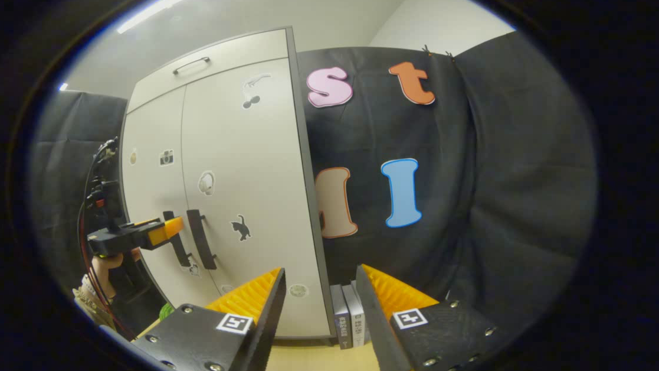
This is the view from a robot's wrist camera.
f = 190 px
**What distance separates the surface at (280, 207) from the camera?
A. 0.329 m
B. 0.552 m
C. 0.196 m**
A. 0.329 m

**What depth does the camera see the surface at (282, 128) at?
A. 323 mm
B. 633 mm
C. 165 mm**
A. 323 mm

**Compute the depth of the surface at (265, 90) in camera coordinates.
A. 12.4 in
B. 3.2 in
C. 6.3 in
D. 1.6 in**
A. 12.4 in

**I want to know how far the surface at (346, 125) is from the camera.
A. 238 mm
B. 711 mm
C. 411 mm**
B. 711 mm

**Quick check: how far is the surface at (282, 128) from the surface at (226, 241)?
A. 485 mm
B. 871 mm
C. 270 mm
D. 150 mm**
C. 270 mm

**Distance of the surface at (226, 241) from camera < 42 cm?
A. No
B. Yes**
B. Yes

